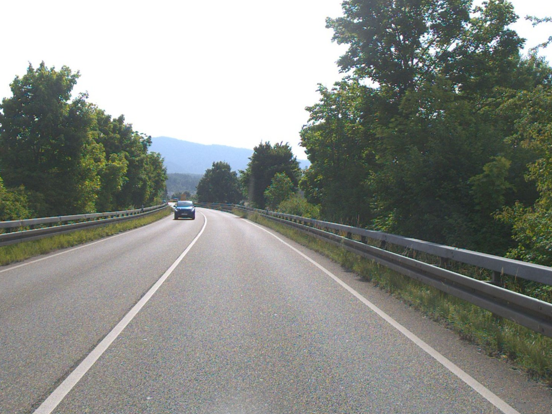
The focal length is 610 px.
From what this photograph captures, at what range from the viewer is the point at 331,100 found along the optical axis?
29788 mm

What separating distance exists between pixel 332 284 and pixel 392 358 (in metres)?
6.04

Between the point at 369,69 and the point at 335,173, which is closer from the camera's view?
the point at 369,69

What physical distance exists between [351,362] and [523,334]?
1.84 metres

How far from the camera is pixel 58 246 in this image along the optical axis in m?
19.3

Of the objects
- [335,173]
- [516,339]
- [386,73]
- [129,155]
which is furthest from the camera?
[129,155]

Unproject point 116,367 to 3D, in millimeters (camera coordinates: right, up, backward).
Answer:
(-1620, -1554, -6191)

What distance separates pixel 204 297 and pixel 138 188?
39.4 metres

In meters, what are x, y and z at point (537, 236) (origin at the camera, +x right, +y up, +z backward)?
(4.02, -0.43, -9.56)

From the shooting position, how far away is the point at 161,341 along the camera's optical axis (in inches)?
287

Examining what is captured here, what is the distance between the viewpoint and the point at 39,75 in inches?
1149

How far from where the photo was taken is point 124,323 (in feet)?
27.6

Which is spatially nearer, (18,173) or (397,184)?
(397,184)

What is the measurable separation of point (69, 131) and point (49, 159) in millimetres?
1649

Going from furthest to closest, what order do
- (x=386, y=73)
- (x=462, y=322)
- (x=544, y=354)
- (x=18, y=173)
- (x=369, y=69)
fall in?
(x=18, y=173)
(x=369, y=69)
(x=386, y=73)
(x=462, y=322)
(x=544, y=354)

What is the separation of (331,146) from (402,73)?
9947 mm

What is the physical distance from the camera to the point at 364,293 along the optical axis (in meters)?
11.3

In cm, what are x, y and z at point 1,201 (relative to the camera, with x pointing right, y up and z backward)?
(-898, 17, -1977)

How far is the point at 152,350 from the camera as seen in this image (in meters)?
6.81

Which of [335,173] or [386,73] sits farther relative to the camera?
[335,173]

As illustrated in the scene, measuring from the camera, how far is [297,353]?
671cm

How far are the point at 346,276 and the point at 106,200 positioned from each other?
2857 cm

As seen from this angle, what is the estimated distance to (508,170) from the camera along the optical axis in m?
12.5
